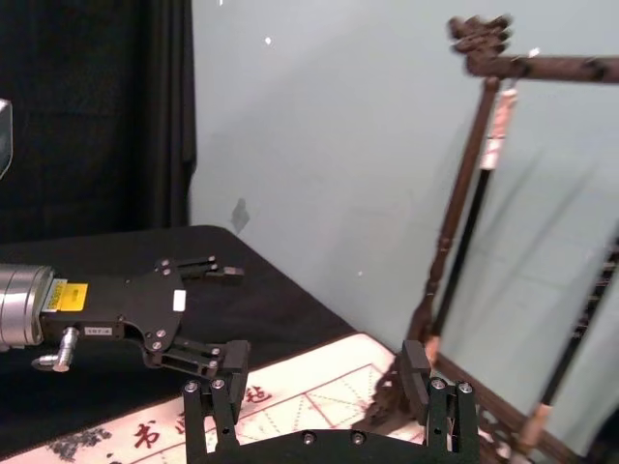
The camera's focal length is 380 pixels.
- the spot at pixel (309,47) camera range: 54.4 cm
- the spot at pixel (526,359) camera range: 35.9 cm
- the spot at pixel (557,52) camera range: 31.2 cm
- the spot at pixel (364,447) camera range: 10.2 cm
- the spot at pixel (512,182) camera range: 35.1 cm
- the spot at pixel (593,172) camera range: 30.1 cm
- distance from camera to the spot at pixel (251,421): 35.8 cm
